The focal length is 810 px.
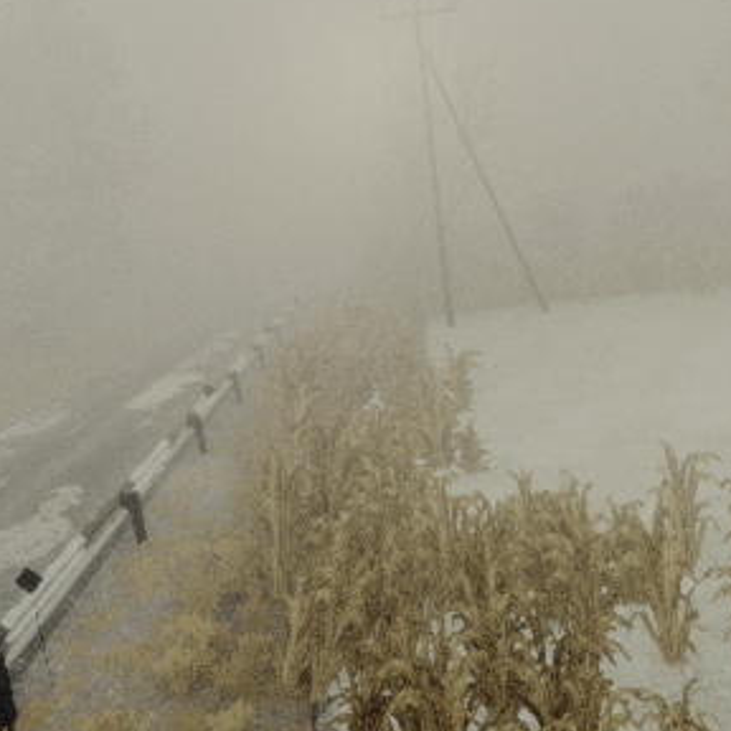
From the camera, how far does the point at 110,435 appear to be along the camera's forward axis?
21.1m

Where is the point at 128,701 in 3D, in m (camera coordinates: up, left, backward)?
(-3.56, 2.56, -9.08)

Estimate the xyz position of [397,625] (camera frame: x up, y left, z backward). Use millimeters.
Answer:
(-2458, -296, -8105)

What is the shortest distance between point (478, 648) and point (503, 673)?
0.40m

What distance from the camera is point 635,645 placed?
9378 mm

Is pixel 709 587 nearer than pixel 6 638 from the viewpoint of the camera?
No

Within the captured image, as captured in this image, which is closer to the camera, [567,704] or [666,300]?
[567,704]

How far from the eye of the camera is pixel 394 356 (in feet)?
70.2

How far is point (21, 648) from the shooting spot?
34.1ft

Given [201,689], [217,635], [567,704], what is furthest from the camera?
[217,635]

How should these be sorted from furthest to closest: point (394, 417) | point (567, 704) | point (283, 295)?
point (283, 295) > point (394, 417) > point (567, 704)

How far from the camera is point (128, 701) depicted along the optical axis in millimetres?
9080

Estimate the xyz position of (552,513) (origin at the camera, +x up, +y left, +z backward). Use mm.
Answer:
(-1608, -2068, -9284)

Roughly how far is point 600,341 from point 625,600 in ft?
56.4

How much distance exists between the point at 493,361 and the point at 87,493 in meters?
13.5

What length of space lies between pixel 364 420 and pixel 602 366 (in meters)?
8.53

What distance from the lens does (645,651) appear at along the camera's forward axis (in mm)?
9255

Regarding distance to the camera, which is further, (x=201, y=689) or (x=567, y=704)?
(x=201, y=689)

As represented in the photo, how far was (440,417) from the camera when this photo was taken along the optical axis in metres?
15.5

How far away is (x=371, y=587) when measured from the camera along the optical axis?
353 inches

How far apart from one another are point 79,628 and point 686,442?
11.1 meters
